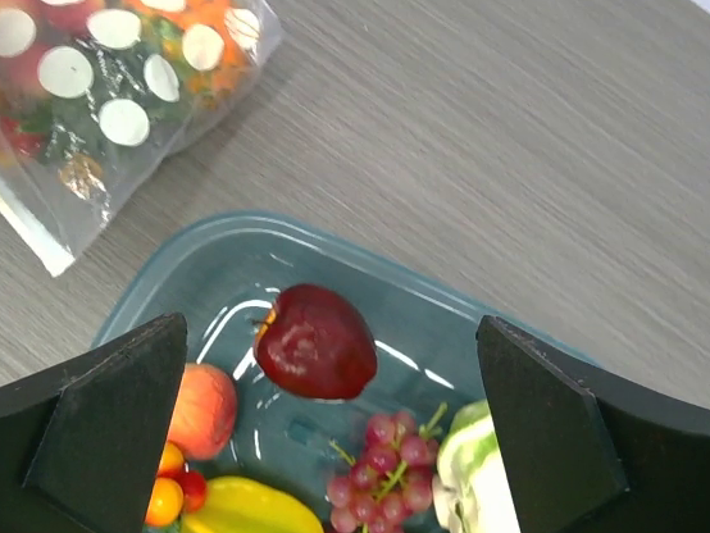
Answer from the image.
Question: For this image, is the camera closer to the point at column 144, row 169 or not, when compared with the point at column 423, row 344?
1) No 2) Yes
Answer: 2) Yes

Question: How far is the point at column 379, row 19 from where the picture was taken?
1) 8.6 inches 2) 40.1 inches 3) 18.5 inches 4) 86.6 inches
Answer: 3) 18.5 inches

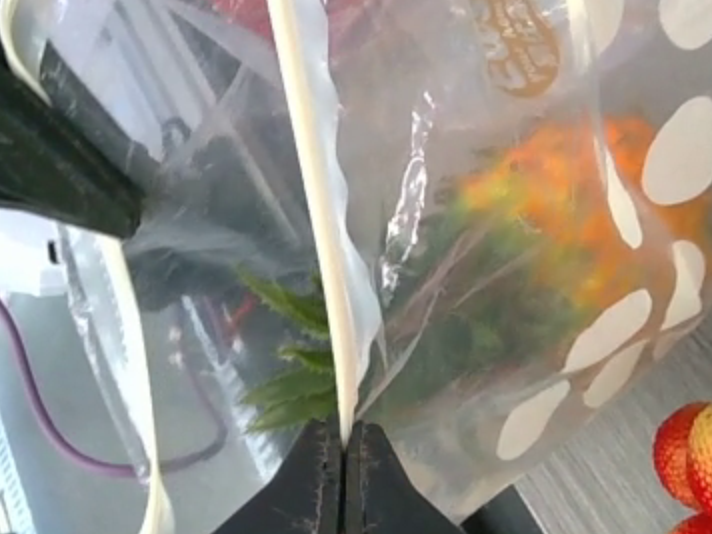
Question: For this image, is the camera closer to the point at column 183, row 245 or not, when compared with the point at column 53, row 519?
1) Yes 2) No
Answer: 1) Yes

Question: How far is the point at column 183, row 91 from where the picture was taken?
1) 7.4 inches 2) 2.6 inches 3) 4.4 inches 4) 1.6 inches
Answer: 1) 7.4 inches

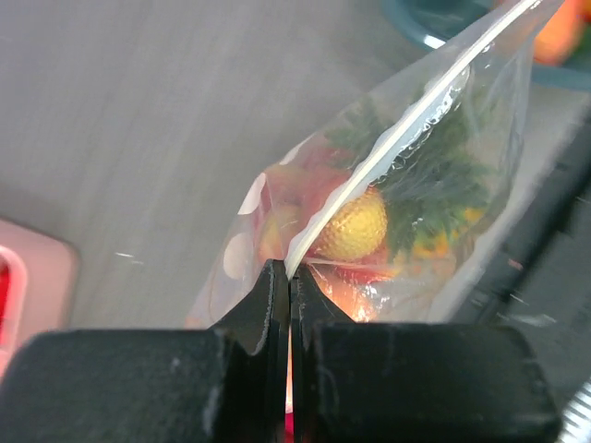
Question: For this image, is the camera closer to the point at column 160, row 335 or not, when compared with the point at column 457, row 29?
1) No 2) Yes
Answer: 2) Yes

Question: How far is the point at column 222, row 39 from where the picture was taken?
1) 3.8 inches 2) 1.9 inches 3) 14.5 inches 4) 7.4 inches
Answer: 3) 14.5 inches

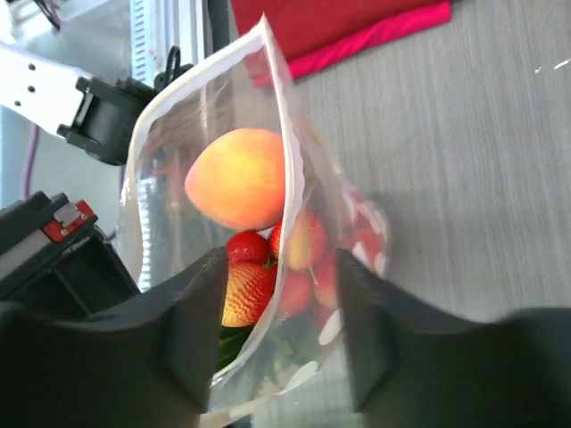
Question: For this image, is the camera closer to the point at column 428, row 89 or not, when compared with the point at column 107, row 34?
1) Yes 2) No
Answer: 1) Yes

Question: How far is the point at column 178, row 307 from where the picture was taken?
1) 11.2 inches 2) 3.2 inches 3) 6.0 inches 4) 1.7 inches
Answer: 2) 3.2 inches

